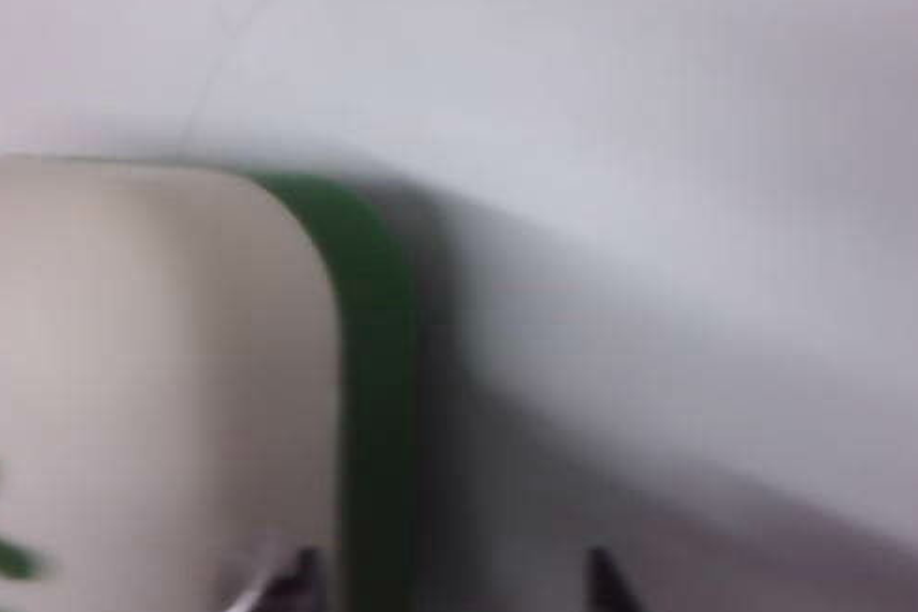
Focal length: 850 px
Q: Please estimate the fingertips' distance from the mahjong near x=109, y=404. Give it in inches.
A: 1.7
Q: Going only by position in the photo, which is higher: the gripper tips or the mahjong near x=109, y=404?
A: the mahjong near x=109, y=404
